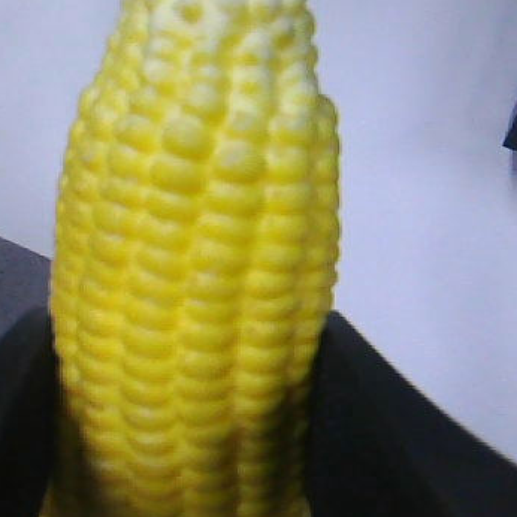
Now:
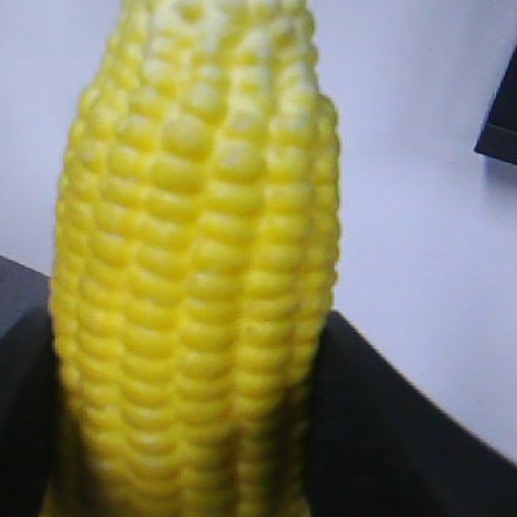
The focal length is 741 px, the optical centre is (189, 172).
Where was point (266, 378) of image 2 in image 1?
moved
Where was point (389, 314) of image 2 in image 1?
[412, 307]
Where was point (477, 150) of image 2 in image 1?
[505, 145]
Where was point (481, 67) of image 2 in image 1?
[509, 65]
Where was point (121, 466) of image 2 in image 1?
on the gripper
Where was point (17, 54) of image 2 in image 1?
[47, 50]
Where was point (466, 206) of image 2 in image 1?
[492, 202]
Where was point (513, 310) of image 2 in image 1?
out of view
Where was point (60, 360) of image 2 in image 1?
on the gripper
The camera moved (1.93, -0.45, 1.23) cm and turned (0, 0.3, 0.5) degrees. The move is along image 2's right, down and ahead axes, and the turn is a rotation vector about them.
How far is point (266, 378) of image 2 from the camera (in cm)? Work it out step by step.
Same point in image 1: it moved, so can't triangulate
Depth by eye ≈ 9.6 cm
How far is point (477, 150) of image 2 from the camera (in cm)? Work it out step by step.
Same point in image 1: (505, 145)
Lens distortion: small
With the camera's turn undone = (505, 145) rotated by (0, -0.3, -0.5) degrees = (500, 142)
Disparity in x = 500 − 477 = 23 px
Pixels from centre = 500 − 189 = 311 px
Depth = (focal length × move right − pixels from centre × move ahead) ÷ disparity = (741 × 1.93 − 311 × 1.23) ÷ 23 = (1430.13 − 382.53) ÷ 23 = 1047.6 ÷ 23 = 45.5 cm
